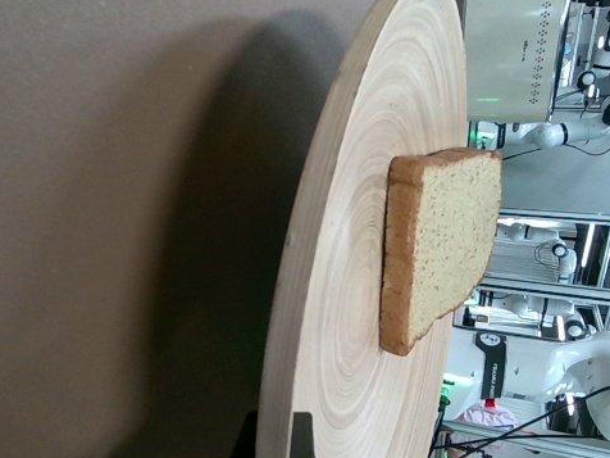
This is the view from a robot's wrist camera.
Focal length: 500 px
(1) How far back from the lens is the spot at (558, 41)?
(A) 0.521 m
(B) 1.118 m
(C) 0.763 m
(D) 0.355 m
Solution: C
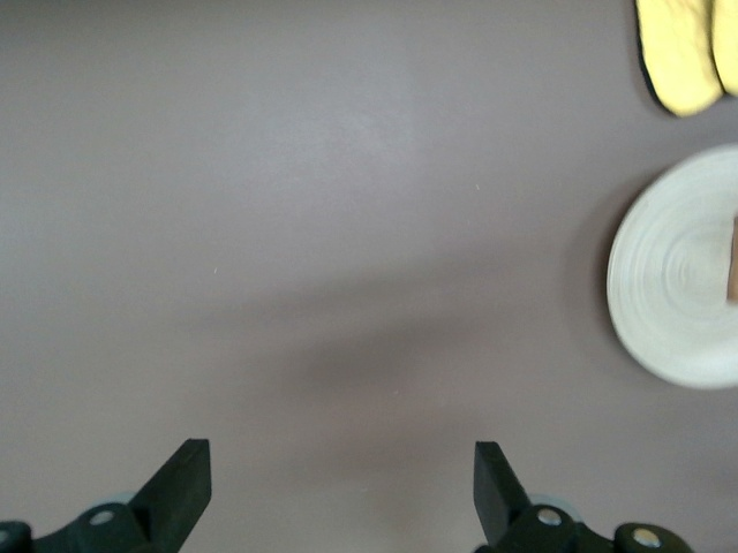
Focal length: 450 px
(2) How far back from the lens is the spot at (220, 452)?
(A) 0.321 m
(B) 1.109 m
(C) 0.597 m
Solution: C
